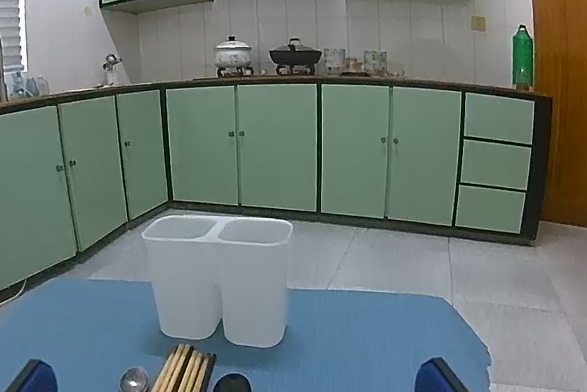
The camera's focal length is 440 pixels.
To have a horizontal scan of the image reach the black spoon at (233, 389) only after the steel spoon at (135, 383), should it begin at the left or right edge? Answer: Left
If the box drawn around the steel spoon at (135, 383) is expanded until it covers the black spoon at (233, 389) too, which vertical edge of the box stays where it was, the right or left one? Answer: Left
